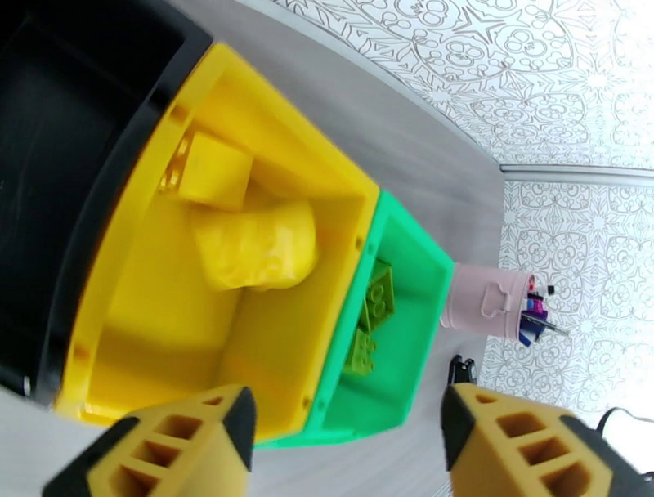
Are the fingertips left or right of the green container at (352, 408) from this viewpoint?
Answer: left
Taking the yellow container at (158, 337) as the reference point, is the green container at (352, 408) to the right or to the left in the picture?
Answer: right
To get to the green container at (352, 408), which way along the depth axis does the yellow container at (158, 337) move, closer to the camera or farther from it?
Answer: farther
